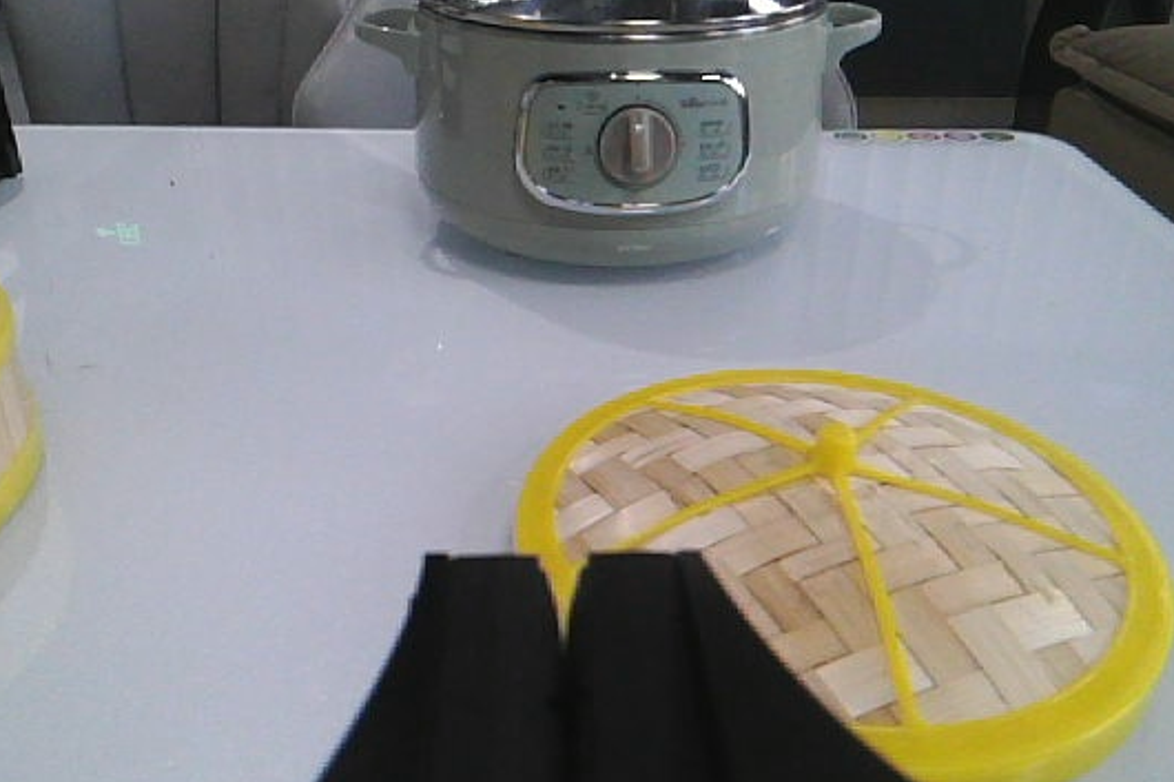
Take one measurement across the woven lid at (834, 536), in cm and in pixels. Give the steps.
Actual span ≈ 21.6 cm
Edge pixels: (593, 413), (1147, 696)
Apparent span = √((1147 − 593)² + (696 − 413)²) = 622 px
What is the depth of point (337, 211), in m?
0.71
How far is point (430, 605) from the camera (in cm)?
10.4
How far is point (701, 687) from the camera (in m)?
0.09
